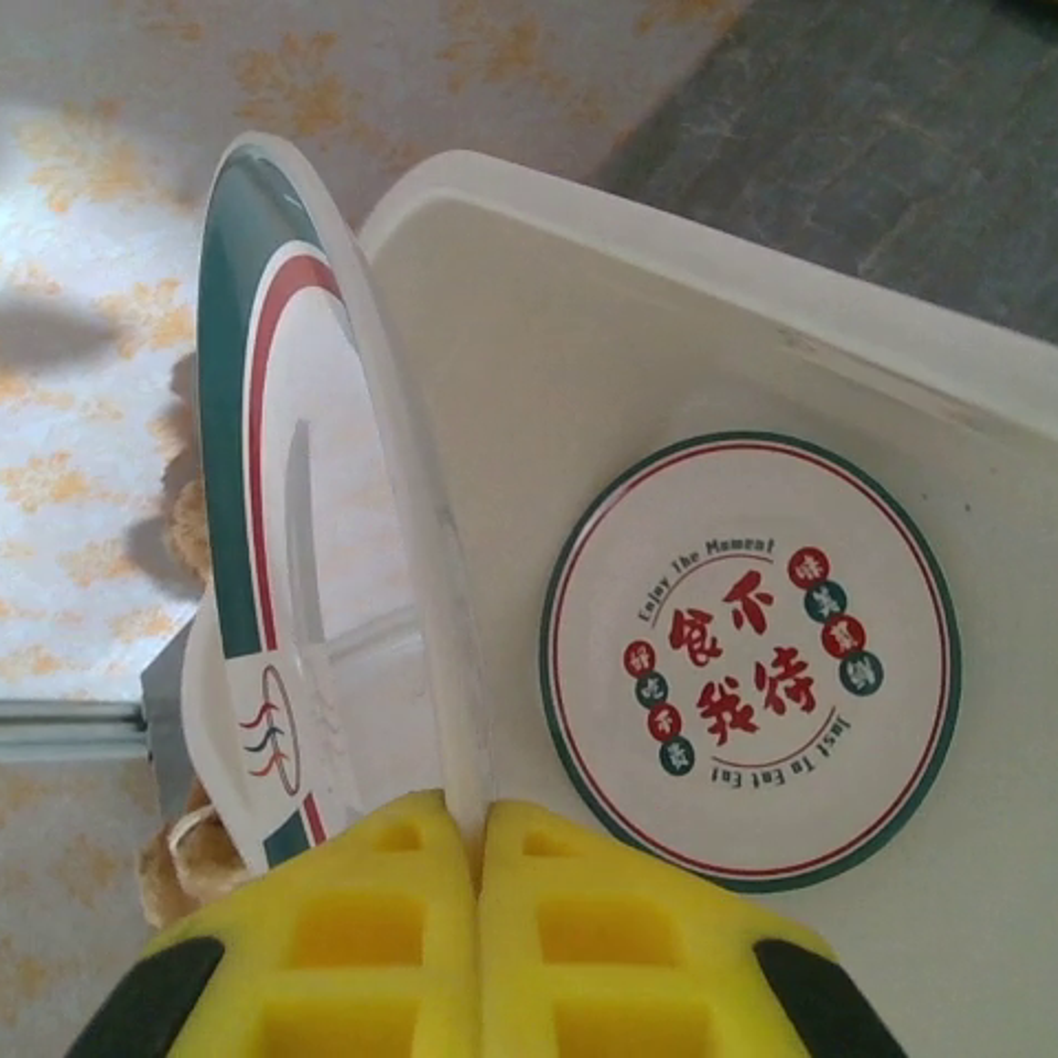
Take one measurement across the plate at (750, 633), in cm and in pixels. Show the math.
Actual size ≈ 17.6 cm
Opposite edges: (556, 570), (946, 744)
Apparent size = √((946 − 556)² + (744 − 570)²) = 427 px
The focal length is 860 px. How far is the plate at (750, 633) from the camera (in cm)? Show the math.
Distance from the camera = focal length × actual size / apparent size = 860 × 17.6 / 427 = 35.4 cm
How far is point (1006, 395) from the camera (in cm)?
14.6
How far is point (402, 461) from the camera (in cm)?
8.9
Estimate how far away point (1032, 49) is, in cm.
31.7
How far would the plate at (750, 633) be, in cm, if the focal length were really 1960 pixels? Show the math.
Distance from the camera = focal length × actual size / apparent size = 1960 × 17.6 / 427 = 80.8 cm
